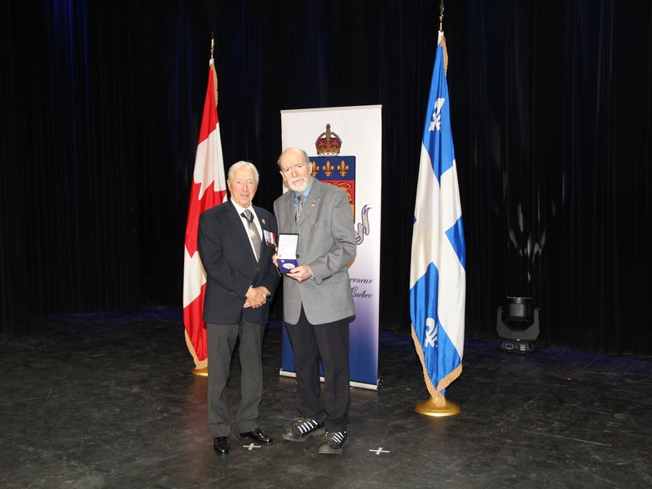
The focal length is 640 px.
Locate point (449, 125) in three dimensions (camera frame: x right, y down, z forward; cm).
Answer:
(84, -80, 433)

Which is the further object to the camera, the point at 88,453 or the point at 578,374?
the point at 578,374

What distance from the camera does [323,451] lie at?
3.53 meters

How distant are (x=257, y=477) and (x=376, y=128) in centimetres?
257

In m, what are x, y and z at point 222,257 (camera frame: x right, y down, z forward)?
(-0.57, 0.07, 3.49)

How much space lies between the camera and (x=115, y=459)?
3508 millimetres

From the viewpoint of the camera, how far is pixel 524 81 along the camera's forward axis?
6.34m

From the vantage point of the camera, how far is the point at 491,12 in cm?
646

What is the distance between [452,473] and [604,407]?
5.55ft

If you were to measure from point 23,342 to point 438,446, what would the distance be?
4.77 metres

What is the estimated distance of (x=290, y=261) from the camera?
3260 millimetres

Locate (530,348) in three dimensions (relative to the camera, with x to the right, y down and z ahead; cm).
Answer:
(191, 97, 599)

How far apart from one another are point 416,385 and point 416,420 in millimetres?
826

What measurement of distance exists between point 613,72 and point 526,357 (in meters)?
2.72

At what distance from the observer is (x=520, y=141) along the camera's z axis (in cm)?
636

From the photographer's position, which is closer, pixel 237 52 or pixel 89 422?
pixel 89 422

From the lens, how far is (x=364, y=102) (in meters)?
7.15

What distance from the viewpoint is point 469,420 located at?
4158 millimetres

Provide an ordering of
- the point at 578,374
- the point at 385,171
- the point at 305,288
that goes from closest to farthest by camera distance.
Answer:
the point at 305,288, the point at 578,374, the point at 385,171

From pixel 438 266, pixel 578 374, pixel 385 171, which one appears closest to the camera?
pixel 438 266

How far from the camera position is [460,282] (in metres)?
4.25

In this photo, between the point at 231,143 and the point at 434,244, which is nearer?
the point at 434,244

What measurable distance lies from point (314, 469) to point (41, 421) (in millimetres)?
1966
